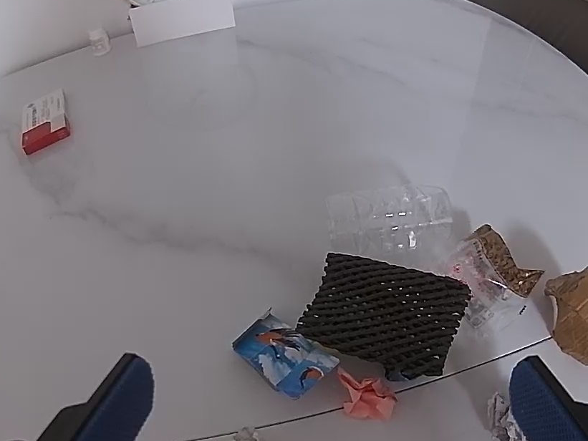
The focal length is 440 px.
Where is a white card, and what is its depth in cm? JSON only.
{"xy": [183, 19], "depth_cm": 69.4}
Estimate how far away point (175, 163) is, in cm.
52.4
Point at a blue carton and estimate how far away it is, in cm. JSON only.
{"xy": [283, 354], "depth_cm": 35.1}
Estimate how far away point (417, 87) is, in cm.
61.5
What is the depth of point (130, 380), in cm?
9.6
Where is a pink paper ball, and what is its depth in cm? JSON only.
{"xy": [369, 397], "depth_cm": 34.4}
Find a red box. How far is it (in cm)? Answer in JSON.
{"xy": [47, 123], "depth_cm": 55.7}
